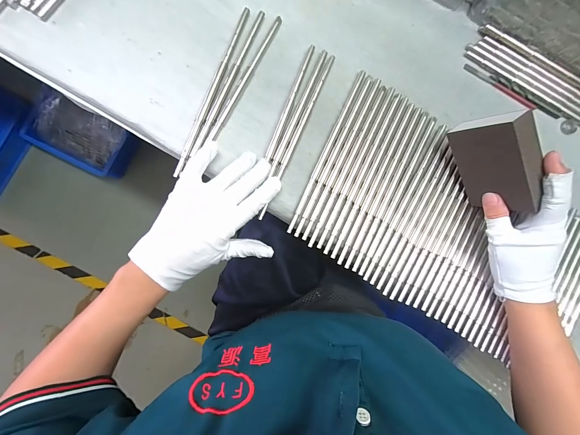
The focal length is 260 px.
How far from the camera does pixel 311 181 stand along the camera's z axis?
0.307 metres

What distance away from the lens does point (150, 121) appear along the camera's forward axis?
0.298 meters

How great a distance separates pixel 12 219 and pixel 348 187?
125.9 cm

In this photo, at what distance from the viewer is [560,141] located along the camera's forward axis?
346 millimetres

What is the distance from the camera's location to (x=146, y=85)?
11.74 inches

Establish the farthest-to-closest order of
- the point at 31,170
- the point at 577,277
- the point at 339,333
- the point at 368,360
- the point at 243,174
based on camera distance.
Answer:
the point at 31,170 → the point at 577,277 → the point at 243,174 → the point at 339,333 → the point at 368,360

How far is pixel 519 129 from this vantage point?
9.12 inches

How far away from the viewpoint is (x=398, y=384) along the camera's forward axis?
0.640ft

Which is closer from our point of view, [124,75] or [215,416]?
[215,416]

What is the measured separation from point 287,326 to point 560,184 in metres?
0.280

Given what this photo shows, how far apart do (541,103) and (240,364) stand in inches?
18.28

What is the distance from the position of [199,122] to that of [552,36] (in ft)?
1.407

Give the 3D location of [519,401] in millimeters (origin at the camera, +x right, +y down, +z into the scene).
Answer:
(250, 201, 287)

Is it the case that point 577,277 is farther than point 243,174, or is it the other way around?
point 577,277

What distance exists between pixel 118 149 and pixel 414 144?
3.038 ft

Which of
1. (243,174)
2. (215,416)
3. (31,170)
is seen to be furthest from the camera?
(31,170)

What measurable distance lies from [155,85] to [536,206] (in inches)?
16.46

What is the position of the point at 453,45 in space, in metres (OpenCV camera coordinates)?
(0.209, -0.220, 0.336)

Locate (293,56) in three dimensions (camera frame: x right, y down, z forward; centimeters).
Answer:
(0.4, -19.3, 31.5)

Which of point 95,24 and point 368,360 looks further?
point 95,24

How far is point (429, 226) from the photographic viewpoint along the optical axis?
0.316 metres

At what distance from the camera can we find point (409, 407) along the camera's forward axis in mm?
186

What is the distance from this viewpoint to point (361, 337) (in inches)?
9.04
